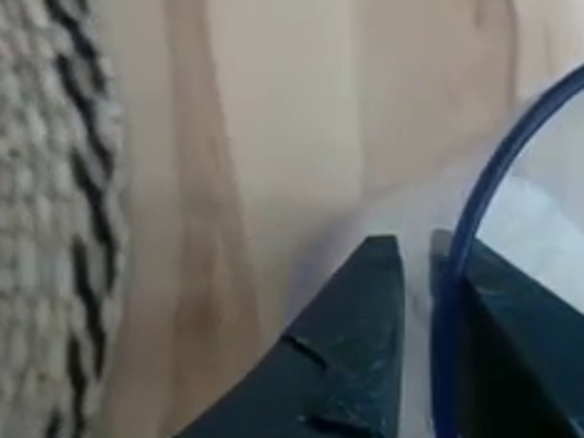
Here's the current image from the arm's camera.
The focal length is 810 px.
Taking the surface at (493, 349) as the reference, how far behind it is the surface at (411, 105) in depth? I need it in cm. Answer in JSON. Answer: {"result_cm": 16.6}
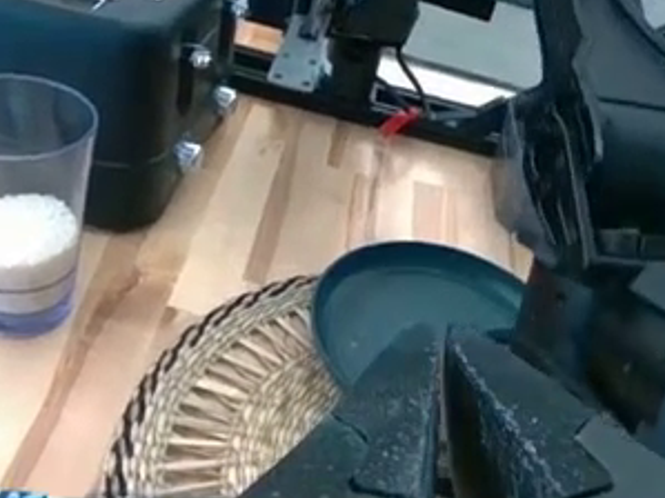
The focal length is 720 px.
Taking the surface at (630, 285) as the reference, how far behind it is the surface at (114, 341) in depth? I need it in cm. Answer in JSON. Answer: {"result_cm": 20.5}
